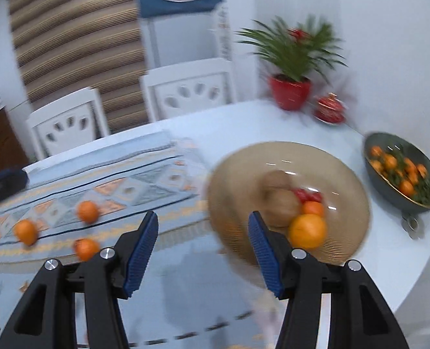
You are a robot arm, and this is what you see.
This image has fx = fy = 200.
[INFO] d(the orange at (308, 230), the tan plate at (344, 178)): 141 mm
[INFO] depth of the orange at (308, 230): 260 mm
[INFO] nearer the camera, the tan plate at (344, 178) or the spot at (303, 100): the tan plate at (344, 178)
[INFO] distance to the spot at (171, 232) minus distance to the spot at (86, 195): -70 mm
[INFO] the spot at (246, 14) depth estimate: 583 mm
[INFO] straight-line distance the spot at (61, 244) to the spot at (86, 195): 134 mm
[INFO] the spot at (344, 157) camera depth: 452 mm
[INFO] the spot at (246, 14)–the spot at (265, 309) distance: 872 mm
